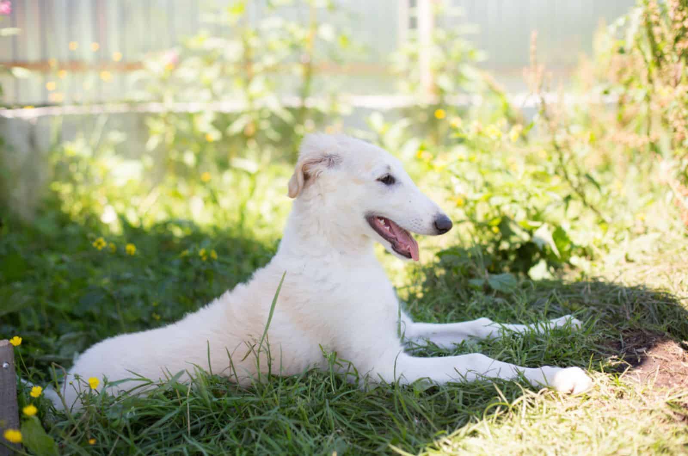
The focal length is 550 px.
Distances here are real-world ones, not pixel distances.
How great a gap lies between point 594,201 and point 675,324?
1.83 metres

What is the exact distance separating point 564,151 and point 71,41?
5212 millimetres

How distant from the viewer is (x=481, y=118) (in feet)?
20.8

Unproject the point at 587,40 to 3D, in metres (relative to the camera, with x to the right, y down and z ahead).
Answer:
(3.71, -2.86, 8.34)

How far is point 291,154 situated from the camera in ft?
21.4

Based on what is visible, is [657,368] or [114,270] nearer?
[657,368]

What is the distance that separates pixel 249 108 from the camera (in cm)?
614

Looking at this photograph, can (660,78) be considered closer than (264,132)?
Yes

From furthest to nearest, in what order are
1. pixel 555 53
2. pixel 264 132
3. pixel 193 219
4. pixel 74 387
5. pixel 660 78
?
pixel 555 53 → pixel 264 132 → pixel 193 219 → pixel 660 78 → pixel 74 387

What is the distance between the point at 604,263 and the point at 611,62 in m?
2.28

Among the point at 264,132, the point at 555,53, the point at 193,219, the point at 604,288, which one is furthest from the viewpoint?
the point at 555,53

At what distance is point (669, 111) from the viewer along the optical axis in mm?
3387

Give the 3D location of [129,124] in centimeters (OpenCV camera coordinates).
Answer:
(-236, -113, 602)

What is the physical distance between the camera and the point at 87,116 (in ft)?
19.0

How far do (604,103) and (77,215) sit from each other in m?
5.69

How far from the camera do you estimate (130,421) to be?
2.06 m

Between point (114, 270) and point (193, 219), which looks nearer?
point (114, 270)

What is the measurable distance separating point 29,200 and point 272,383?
13.9 ft

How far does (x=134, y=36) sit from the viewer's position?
633 centimetres

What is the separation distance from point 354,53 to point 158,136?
2.70 m

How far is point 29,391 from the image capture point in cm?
224

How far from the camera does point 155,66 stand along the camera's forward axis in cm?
586

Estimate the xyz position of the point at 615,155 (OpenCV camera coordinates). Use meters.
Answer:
(2.55, -0.68, 5.15)
